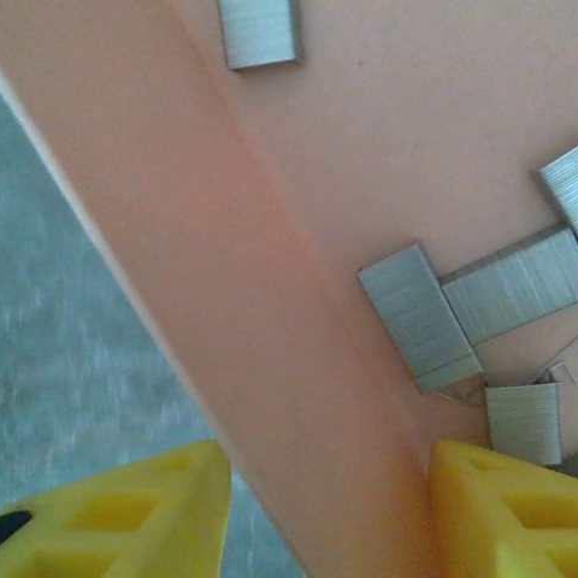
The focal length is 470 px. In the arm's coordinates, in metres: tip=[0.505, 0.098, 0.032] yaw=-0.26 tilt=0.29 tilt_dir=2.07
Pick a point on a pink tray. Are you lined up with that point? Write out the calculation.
Pink tray: at (420, 108)
Going straight down, the gripper lands at: (339, 437)
Error right in the image ≈ 0.014 m
Error up in the image ≈ 0.067 m
Image right, in the arm's axes = (cos(yaw), sin(yaw)) = (cos(-0.26), sin(-0.26)) = (0.966, -0.257)
Image up, in the arm's axes = (-sin(yaw), cos(yaw)) = (0.257, 0.966)
Move = error right × image right + error up × image up = 0.014 × (0.966, -0.257) + 0.067 × (0.257, 0.966) = (0.031, 0.061) m
New position = tip + move = (0.505, 0.098) + (0.031, 0.061) = (0.536, 0.159) m
Distance to move = √(0.031² + 0.061²) = 0.068 m
Lined up (within 0.02 m)? 0.068 ≥ 0.02, so no
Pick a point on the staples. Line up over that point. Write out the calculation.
Staples: at (517, 283)
Going straight down, the gripper lands at: (339, 437)
Error right in the image ≈ 0.032 m
Error up in the image ≈ 0.038 m
Image right, in the arm's axes = (cos(yaw), sin(yaw)) = (cos(-0.26), sin(-0.26)) = (0.966, -0.257)
Image up, in the arm's axes = (-sin(yaw), cos(yaw)) = (0.257, 0.966)
Move = error right × image right + error up × image up = 0.032 × (0.966, -0.257) + 0.038 × (0.257, 0.966) = (0.041, 0.028) m
New position = tip + move = (0.505, 0.098) + (0.041, 0.028) = (0.546, 0.126) m
Distance to move = √(0.041² + 0.028²) = 0.050 m
Lined up to begin with (within 0.02 m)? 0.050 ≥ 0.02, so no
